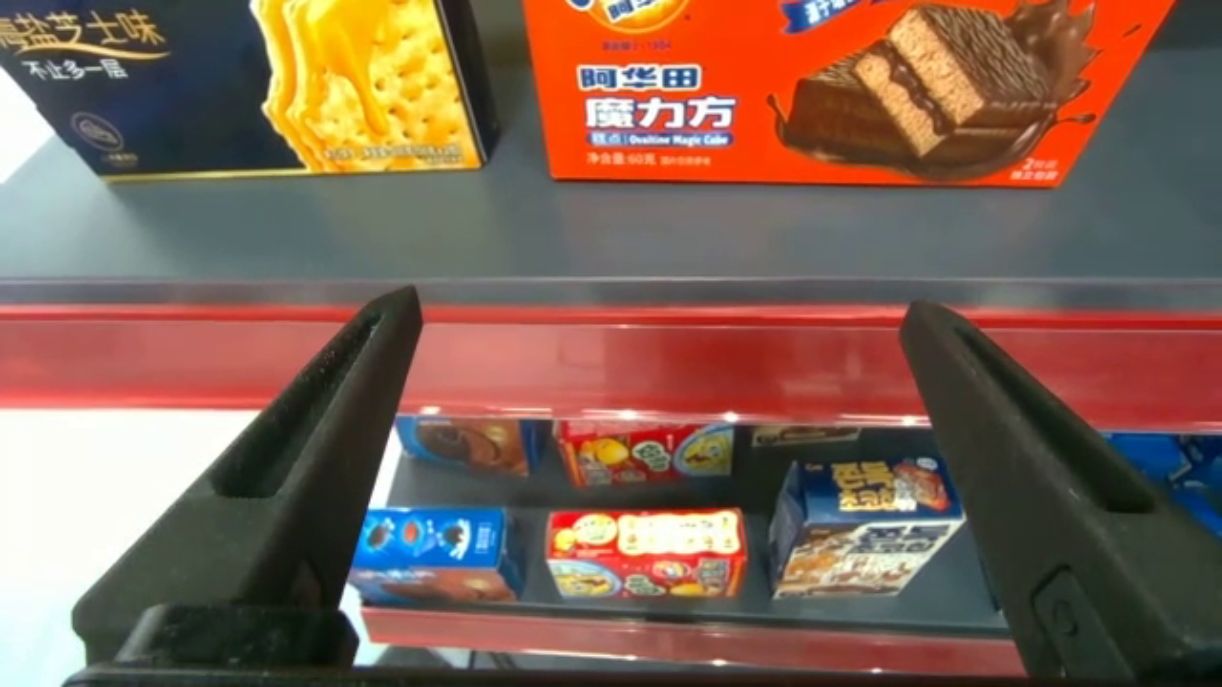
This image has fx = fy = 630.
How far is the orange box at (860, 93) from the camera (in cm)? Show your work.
Real size ≈ 18.3 cm
Endpoints: (539, 93), (1116, 93)
Size in the image = 1116 − 539 = 577 px
Depth = focal length × real size ÷ size in the image = 630 × 18.3 ÷ 577 = 20.0 cm
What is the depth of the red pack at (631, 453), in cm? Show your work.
Real size ≈ 14.7 cm
Endpoints: (564, 453), (732, 453)
Size in the image = 732 − 564 = 168 px
Depth = focal length × real size ÷ size in the image = 630 × 14.7 ÷ 168 = 55.1 cm
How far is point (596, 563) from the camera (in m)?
0.471
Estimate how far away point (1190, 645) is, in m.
0.064
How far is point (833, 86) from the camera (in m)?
0.202
